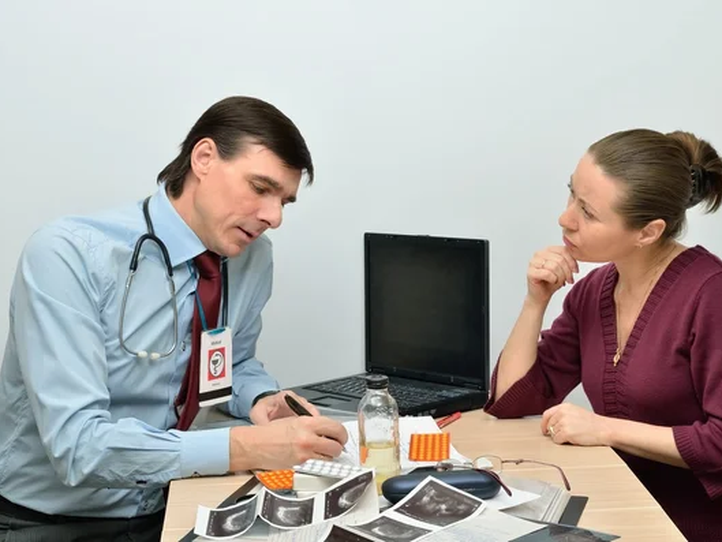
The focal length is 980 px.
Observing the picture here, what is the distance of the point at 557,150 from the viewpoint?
273 centimetres

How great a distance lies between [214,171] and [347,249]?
3.01 feet

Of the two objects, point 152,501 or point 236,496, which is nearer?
point 236,496

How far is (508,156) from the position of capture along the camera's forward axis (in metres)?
2.74

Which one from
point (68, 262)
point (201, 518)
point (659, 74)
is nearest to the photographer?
point (201, 518)

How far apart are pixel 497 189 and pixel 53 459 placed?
1.53m

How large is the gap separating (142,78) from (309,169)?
0.90 metres

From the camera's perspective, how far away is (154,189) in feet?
8.77

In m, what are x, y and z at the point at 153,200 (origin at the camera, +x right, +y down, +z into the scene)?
(-0.42, -0.14, 1.98)

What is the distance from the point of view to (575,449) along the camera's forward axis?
1772 millimetres

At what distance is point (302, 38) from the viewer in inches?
105

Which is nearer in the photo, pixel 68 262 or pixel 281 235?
pixel 68 262

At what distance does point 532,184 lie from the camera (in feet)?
9.01

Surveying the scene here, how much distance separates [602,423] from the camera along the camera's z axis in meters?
1.80

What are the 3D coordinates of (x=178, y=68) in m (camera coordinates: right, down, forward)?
(-0.50, -0.55, 2.66)

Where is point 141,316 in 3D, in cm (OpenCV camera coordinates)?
(-42, 9, 185)

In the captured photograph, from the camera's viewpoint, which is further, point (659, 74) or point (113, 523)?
point (659, 74)

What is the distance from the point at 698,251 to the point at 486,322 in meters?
0.49

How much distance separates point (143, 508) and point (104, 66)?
1.30 meters

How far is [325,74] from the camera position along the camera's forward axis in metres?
2.70

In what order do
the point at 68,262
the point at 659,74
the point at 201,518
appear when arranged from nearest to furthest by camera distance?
1. the point at 201,518
2. the point at 68,262
3. the point at 659,74

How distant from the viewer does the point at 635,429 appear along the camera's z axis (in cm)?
178

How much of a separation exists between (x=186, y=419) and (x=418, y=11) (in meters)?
1.36
